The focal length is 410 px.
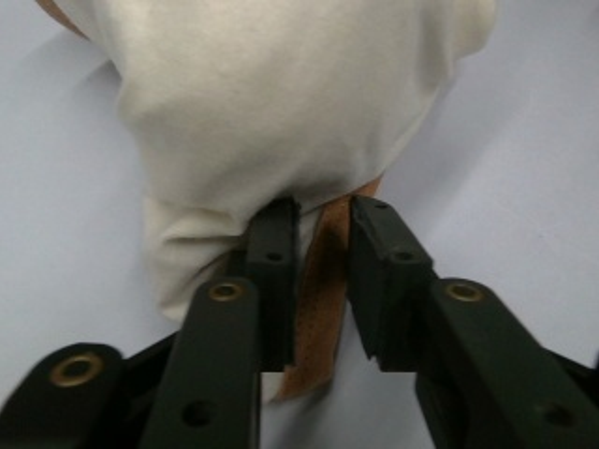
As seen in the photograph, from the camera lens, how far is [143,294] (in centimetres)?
10.7

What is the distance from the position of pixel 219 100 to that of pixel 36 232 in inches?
3.25

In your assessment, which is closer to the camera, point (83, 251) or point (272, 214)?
point (272, 214)

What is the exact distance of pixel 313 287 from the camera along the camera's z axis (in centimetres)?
9.5

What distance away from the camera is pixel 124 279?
109mm

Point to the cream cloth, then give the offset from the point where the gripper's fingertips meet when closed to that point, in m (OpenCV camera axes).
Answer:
[270, 103], offset (-0.013, -0.023, -0.041)

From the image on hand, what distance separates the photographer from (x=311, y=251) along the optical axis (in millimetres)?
98

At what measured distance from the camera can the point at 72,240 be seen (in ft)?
0.372

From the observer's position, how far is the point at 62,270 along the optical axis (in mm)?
110

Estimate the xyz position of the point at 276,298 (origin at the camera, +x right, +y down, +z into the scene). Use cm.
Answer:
(-0.4, 1.3, 7.0)

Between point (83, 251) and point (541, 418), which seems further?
point (83, 251)

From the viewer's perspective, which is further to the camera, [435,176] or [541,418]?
[435,176]

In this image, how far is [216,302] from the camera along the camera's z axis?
0.063 metres

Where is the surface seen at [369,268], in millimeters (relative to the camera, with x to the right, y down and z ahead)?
(13, 8, 78)

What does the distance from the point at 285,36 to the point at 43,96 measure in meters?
0.112

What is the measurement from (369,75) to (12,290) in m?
0.106

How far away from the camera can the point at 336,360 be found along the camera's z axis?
9.7 centimetres

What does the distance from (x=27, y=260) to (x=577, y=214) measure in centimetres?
15.8
